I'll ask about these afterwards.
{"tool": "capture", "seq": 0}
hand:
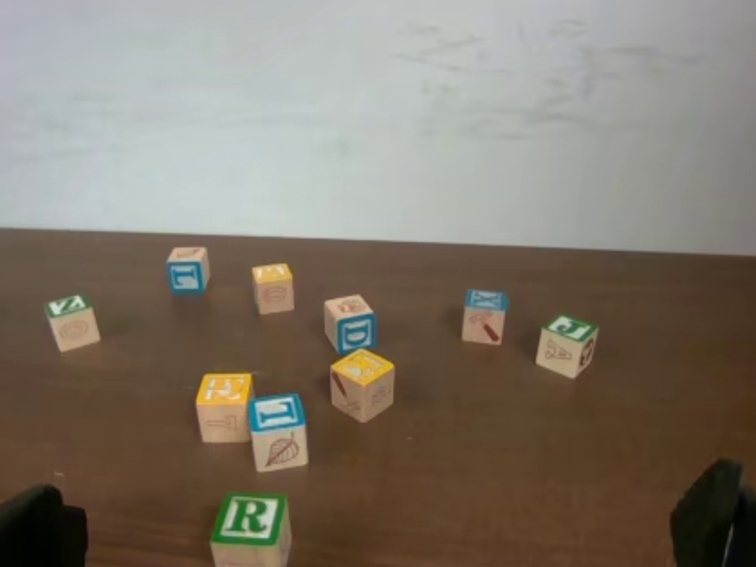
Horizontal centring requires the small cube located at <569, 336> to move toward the left.
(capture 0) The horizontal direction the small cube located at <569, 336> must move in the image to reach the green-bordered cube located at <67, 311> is left.
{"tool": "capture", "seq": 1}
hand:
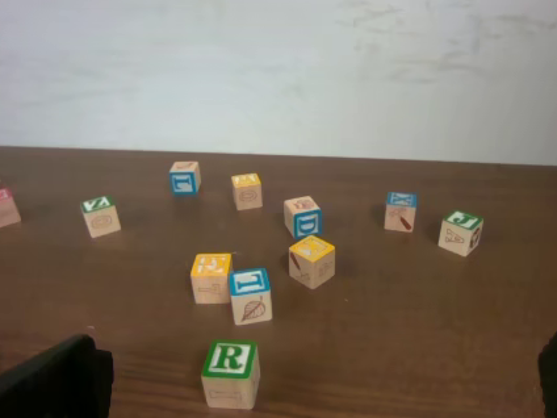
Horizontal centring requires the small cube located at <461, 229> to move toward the left.
